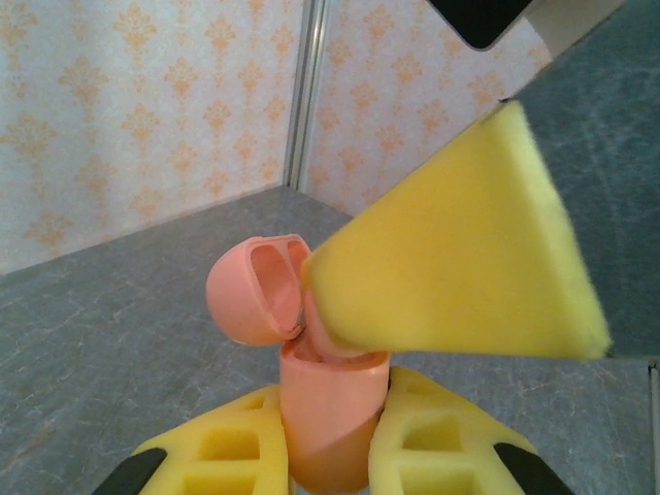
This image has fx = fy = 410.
How far away does point (251, 373) sit from the point where this was shot? Answer in a sentence.
It's about 17.1 in away.
Is point (73, 386) in front of point (357, 250), as seen from the camera? (Y/N)
N
Say the depth of point (492, 205). Tell me briefly.
About 2.0 in.
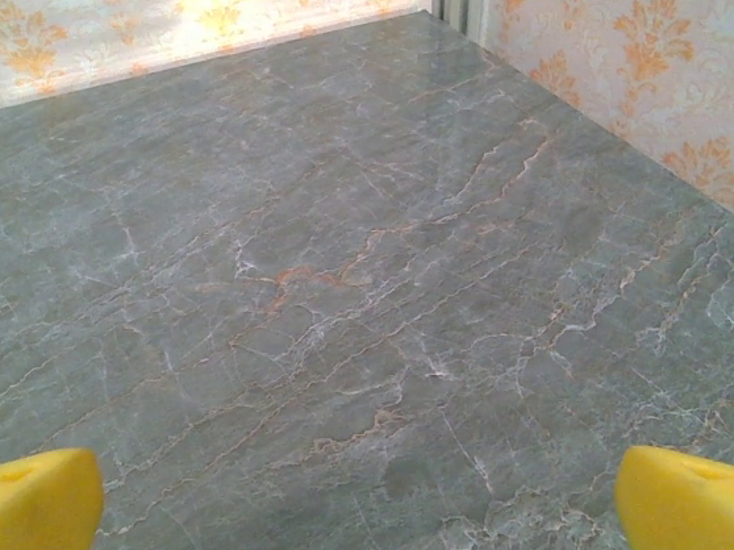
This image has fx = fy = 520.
How far away does point (603, 246) sit from the point where this was shot? Answer in a sentence.
It's about 9.2 in away.
Is point (296, 411) in front of point (315, 20), as seen from the camera? (Y/N)
Y
Say the depth of point (713, 544). Tell me briefly.
About 2.8 in.
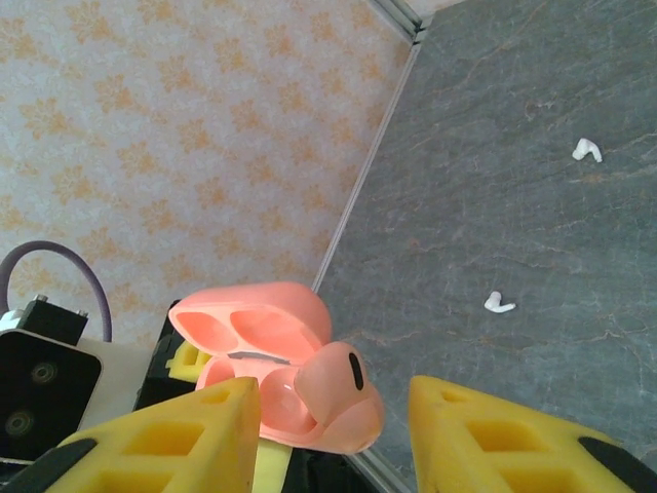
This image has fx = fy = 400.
How far away does point (562, 85) sit from the point where this was shot? Answer in a sentence.
It's about 19.2 in away.
Say the depth of point (49, 131). Tell me briefly.
About 21.3 in.
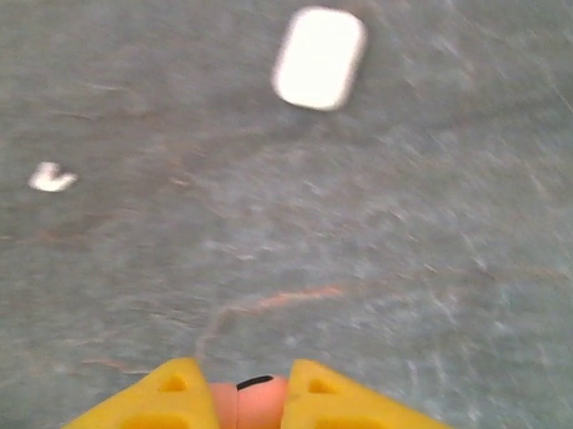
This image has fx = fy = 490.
How far away does point (447, 312) sit from the point where this was shot? Answer in a sentence.
It's about 10.2 in away.
Say the depth of point (21, 343). Tell me briefly.
About 14.1 in.
